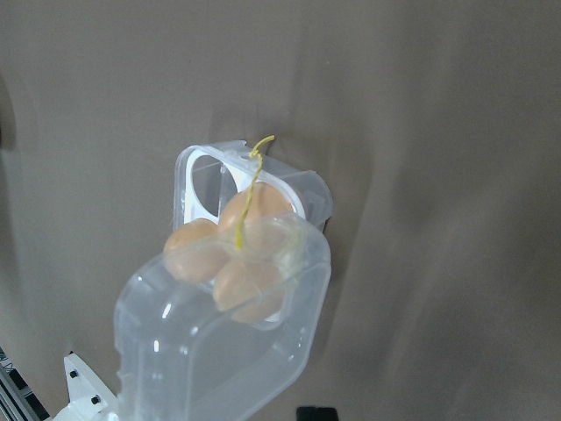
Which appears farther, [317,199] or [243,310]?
[317,199]

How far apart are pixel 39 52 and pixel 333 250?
0.38 metres

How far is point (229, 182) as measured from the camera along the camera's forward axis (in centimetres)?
28.9

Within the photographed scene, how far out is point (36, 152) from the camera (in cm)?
49.9

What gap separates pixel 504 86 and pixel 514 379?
141 millimetres

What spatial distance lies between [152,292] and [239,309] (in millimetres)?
34

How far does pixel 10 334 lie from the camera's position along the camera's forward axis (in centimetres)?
87.6

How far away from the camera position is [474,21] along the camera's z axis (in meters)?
0.17

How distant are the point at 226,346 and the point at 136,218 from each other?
26.0cm

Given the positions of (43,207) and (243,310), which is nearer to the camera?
(243,310)

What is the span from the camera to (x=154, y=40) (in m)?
0.30

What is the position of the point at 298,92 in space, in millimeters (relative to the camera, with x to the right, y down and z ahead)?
(10, -67, 232)

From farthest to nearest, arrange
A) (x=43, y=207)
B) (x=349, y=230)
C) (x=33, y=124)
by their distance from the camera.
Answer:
1. (x=43, y=207)
2. (x=33, y=124)
3. (x=349, y=230)

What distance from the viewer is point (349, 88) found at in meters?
0.21

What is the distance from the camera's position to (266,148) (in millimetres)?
259

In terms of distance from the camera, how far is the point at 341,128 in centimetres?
22.1

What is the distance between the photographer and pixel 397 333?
0.773ft

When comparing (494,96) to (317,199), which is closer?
(494,96)

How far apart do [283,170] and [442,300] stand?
112mm

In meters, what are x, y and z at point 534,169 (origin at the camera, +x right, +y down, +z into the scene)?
(0.105, -0.016, 0.169)

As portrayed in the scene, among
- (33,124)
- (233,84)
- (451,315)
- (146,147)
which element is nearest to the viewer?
(451,315)

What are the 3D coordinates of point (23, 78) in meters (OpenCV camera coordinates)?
(-0.297, -0.150, 0.463)

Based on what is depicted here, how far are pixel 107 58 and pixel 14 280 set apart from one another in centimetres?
57.1
